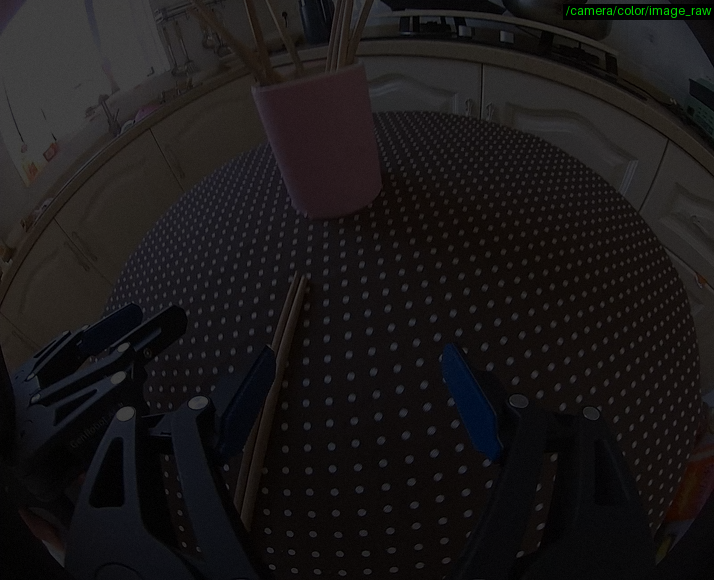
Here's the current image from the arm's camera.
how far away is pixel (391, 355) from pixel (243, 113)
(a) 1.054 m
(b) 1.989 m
a
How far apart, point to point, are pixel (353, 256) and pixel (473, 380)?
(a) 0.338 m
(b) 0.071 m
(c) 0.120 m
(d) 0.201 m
c
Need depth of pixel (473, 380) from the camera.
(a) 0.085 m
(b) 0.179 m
a
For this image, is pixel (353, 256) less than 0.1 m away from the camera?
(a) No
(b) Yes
a
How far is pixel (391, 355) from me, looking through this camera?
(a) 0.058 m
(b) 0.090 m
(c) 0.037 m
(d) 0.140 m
d
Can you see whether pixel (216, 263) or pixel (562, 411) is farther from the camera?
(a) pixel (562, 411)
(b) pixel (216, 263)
b
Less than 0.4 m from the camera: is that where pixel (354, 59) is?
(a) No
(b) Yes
b
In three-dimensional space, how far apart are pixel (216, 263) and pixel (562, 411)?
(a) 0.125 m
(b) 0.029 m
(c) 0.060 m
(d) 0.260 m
d
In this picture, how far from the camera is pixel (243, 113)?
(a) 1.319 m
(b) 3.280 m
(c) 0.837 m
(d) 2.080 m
c
